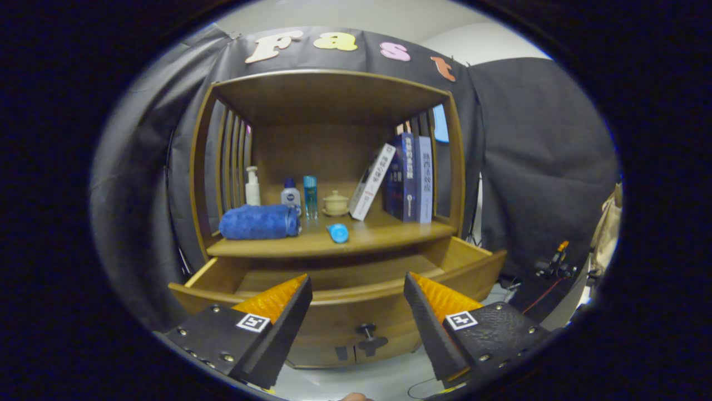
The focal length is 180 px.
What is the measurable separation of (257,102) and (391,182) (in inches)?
18.75

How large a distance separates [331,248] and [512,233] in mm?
1131

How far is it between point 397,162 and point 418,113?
0.709 feet

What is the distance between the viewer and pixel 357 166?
653mm

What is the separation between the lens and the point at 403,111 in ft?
1.60

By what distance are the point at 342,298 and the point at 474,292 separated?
23.6cm

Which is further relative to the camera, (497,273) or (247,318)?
(497,273)

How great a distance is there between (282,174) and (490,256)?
640mm

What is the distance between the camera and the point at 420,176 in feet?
1.41

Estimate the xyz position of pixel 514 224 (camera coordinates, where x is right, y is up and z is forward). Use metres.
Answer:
(0.932, -0.112, 0.809)

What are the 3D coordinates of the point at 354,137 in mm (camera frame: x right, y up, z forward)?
(-21, 300, 635)

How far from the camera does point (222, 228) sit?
293 millimetres

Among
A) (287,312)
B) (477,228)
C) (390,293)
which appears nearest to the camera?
(287,312)

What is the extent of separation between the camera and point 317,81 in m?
0.30

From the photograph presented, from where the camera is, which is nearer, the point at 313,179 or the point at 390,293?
the point at 390,293

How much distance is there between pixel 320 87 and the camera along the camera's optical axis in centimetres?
32.8

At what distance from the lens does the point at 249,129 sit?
0.50m

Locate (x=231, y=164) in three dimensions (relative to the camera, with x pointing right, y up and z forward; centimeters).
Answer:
(-34.4, 13.3, 38.7)

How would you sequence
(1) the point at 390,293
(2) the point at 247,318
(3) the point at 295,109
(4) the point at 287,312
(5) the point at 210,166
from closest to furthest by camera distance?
(2) the point at 247,318 < (4) the point at 287,312 < (1) the point at 390,293 < (3) the point at 295,109 < (5) the point at 210,166

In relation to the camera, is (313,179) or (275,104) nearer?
(275,104)

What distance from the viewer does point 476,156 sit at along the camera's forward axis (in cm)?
94.6

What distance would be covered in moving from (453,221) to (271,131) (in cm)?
66.2

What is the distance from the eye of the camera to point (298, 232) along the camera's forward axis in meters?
0.38
